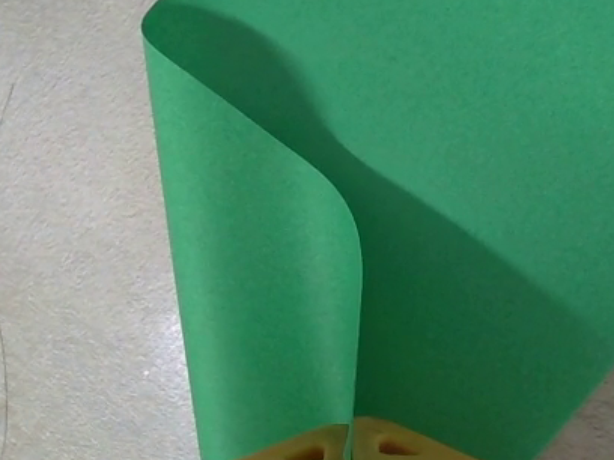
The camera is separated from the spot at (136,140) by 122 mm.
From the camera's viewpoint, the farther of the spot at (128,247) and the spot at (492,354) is the spot at (128,247).
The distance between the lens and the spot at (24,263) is 134 mm.
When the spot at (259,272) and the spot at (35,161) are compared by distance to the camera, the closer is the spot at (259,272).
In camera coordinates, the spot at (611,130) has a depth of 80 mm.
